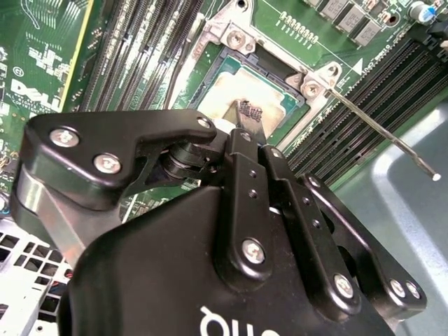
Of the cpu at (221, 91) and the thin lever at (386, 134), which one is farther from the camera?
The cpu
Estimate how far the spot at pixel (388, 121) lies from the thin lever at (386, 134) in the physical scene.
2.5 in
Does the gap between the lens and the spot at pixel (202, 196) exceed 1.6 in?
Yes
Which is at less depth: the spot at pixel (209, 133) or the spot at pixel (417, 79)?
The spot at pixel (209, 133)
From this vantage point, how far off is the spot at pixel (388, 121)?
6.3 in
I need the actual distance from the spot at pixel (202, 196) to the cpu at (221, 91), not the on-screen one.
3.0 in
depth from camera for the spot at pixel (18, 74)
5.8 in
